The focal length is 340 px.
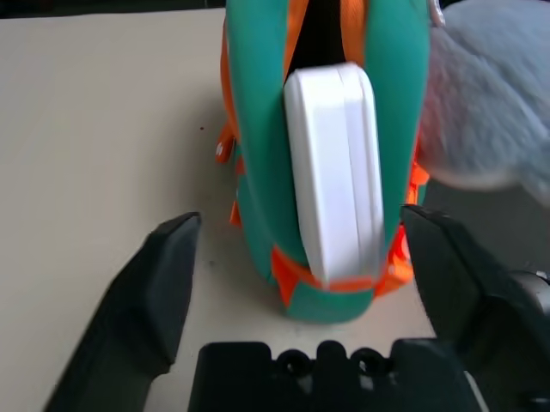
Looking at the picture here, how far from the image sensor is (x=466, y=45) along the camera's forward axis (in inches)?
5.37

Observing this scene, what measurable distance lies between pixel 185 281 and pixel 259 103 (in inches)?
2.83

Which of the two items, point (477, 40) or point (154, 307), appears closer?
point (154, 307)

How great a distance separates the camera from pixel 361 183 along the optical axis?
131 mm

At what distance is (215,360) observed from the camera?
2.48 inches

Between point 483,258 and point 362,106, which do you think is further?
point 362,106

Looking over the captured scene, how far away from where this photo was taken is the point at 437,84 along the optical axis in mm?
141

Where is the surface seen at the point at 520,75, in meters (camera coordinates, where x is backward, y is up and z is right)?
(-0.125, 0.049, 0.091)

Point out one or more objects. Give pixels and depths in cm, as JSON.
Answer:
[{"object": "white pencil case", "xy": [335, 164], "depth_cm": 12.6}]

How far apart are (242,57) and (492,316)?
0.12 metres

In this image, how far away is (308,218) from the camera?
0.452 ft

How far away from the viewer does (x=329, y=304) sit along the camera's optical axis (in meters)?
0.23

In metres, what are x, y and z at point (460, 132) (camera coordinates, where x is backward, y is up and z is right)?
(-0.137, 0.031, 0.075)

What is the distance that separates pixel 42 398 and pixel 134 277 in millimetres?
230

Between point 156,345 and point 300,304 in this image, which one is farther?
point 300,304

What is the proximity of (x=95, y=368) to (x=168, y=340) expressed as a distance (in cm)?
2.5

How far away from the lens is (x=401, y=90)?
0.424 ft

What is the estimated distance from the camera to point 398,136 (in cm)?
13.6
